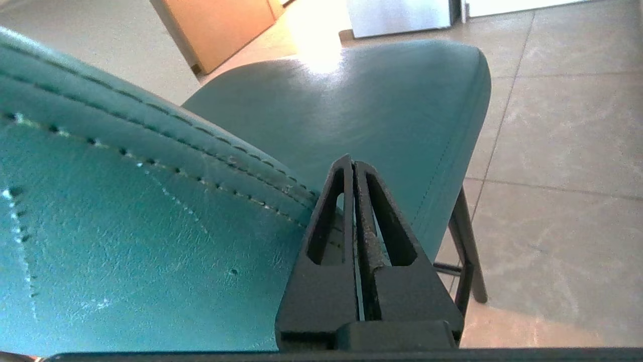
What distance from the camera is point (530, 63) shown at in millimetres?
1352

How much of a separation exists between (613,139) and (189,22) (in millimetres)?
2559

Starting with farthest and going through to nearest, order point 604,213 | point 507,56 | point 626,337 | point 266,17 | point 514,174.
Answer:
point 266,17 > point 507,56 > point 514,174 > point 604,213 > point 626,337

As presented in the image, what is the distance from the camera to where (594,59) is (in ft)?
4.064

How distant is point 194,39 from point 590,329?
2.707 m

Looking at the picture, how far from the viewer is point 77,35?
3.160 feet

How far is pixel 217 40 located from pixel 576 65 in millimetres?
2355

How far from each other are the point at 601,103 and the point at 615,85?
0.117 metres

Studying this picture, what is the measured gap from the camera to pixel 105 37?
3.334 ft

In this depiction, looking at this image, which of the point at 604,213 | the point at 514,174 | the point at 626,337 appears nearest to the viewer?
the point at 626,337

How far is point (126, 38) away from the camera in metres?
1.063

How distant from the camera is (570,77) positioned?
120.9 centimetres

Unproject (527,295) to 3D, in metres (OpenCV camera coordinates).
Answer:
(0.455, 0.252, 0.715)

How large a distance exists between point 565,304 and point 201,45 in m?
2.665

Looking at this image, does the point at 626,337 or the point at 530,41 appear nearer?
the point at 626,337

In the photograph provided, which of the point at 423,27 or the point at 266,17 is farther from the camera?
the point at 266,17

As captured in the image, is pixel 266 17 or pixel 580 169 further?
pixel 266 17

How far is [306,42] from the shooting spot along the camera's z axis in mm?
2427

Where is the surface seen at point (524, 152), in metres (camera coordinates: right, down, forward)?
(0.639, -0.097, 1.018)

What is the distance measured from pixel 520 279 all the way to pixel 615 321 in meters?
0.170

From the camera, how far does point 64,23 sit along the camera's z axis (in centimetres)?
93.5

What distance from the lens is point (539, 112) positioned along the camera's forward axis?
1.124 m

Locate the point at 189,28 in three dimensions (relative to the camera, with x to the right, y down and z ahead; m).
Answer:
(-0.993, -1.138, 2.374)
